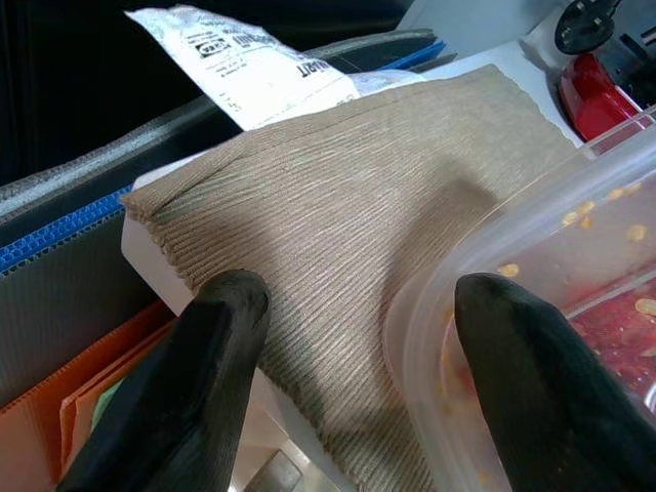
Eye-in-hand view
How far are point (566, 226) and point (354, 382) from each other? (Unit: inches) It comes to 3 inches.
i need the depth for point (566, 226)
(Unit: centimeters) Around 14 centimeters.
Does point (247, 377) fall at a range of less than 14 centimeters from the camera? Yes.
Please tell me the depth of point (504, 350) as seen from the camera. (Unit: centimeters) Roughly 8 centimeters from the viewpoint.
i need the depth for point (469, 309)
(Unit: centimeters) About 10 centimeters from the camera.
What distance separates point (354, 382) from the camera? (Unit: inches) I'd say 4 inches.
